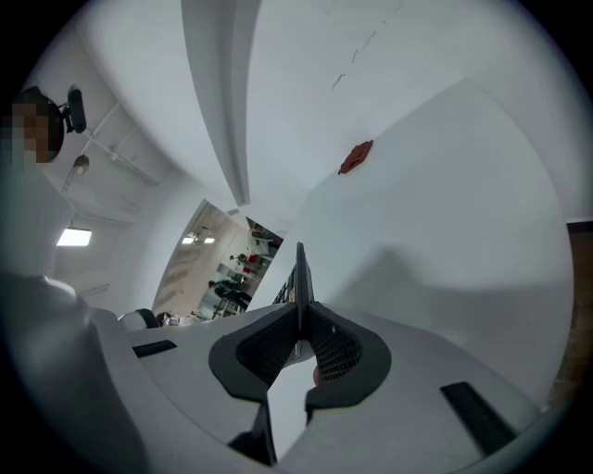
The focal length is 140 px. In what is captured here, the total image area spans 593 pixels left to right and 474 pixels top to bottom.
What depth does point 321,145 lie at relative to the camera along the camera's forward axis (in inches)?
21.51

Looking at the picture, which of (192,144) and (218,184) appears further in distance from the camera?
(218,184)

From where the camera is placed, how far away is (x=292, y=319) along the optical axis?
0.097 m

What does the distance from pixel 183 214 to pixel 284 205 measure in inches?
65.70

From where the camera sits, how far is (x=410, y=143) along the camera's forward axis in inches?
8.74

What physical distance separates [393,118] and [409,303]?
0.488m

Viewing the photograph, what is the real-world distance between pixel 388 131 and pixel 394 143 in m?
0.101

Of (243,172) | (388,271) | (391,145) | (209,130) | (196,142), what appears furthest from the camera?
(243,172)

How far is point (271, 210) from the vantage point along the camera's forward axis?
6.254ft

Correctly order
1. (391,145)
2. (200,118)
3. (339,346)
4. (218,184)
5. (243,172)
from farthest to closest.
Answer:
1. (218,184)
2. (243,172)
3. (200,118)
4. (391,145)
5. (339,346)

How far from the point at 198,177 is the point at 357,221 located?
6.640 feet

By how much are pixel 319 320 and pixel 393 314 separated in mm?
106

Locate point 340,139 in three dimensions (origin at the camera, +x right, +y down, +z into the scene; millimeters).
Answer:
(164, -370, 474)

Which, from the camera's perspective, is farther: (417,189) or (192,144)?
(192,144)

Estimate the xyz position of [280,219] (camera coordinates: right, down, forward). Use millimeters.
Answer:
(-286, -228, 2204)

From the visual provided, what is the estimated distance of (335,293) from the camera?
0.235m

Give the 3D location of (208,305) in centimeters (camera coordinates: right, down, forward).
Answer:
(-336.0, 264.2, 437.0)

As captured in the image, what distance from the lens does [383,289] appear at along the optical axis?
15.9cm

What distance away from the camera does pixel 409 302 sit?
12.0 cm

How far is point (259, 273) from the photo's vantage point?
4.935 meters

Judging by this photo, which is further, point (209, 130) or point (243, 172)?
point (243, 172)

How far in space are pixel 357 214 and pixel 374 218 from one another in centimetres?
6.5

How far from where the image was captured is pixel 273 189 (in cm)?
121.4
